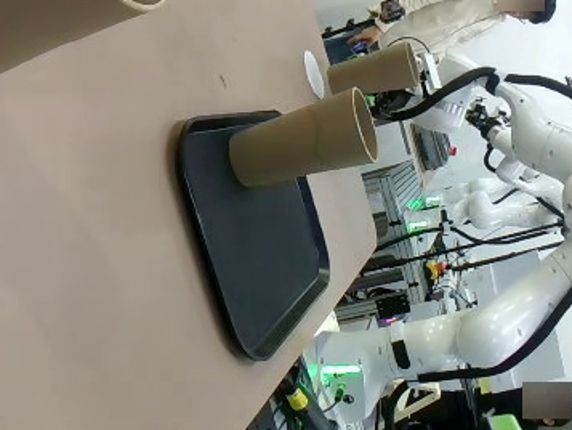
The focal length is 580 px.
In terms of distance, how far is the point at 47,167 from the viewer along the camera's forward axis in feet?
1.246

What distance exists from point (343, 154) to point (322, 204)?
0.403 metres

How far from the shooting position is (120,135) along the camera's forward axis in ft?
1.560

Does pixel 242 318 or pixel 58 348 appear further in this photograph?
pixel 242 318

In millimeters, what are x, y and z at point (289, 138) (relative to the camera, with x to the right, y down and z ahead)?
(3, -79, 602)

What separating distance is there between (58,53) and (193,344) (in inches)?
10.76

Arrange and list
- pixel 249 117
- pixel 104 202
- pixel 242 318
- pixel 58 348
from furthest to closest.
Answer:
1. pixel 249 117
2. pixel 242 318
3. pixel 104 202
4. pixel 58 348

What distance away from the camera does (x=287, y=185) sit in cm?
85.3

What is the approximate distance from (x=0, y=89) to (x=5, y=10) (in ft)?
0.422

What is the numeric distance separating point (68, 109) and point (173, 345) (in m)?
0.212

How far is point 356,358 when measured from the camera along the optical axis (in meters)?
1.044

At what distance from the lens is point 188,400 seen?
1.566 ft

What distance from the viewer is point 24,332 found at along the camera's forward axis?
324mm

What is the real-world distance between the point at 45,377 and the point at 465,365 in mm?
820

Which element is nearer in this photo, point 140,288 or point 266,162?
point 140,288

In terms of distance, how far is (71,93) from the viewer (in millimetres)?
420

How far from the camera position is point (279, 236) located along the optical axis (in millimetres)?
795

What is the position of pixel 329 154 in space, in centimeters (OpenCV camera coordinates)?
(4.4, -6.2, 59.3)

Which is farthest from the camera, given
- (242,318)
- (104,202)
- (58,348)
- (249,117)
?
(249,117)

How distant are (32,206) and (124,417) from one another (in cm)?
16.2

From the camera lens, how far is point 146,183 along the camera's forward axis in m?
0.499

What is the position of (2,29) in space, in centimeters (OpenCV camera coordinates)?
(-13.3, -8.6, 24.1)

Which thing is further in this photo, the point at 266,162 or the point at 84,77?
the point at 266,162
